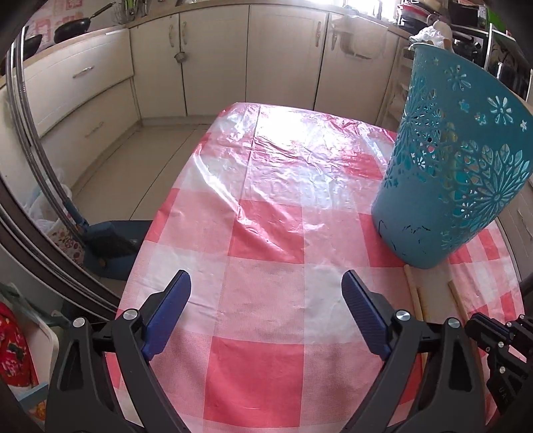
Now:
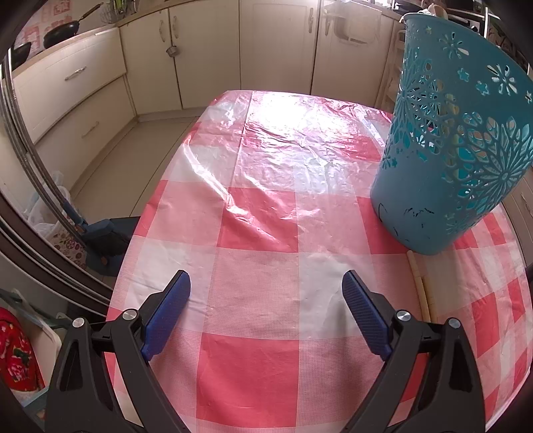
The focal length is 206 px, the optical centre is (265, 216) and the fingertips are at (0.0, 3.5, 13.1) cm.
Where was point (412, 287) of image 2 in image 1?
[407, 298]
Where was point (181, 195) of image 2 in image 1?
[192, 203]
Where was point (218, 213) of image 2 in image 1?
[229, 224]
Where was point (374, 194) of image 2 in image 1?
[375, 211]
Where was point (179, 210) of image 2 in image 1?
[190, 219]
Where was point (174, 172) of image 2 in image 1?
[186, 181]
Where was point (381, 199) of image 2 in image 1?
[382, 215]
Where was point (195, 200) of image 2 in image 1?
[206, 209]
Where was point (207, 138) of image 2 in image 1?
[217, 149]
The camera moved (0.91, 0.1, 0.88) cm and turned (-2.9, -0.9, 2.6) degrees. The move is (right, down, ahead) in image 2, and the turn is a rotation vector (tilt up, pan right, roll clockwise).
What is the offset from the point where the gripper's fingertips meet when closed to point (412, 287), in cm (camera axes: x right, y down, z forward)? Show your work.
In image 1: (407, 298)
Lens distortion: too large to triangulate
Estimated depth ≈ 11.6 cm
Right of the camera ≈ 10.9 cm
Down from the camera ≈ 5.2 cm
From the fingertips = (right, down, depth) - fingertips = (10.9, 5.2, 11.6) - (0.0, 3.5, 13.1) = (10.9, 1.7, -1.5) cm
Would the fingertips close on that exact spot? no
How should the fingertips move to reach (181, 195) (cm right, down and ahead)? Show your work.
In image 1: (192, 203)
Lens distortion: too large to triangulate
Estimated depth ≈ 15.8 cm
Right of the camera ≈ -6.9 cm
Down from the camera ≈ -1.8 cm
From the fingertips = (right, down, depth) - fingertips = (-6.9, -1.8, 15.8) - (0.0, 3.5, 13.1) = (-6.9, -5.3, 2.7) cm
Would the fingertips close on that exact spot? no
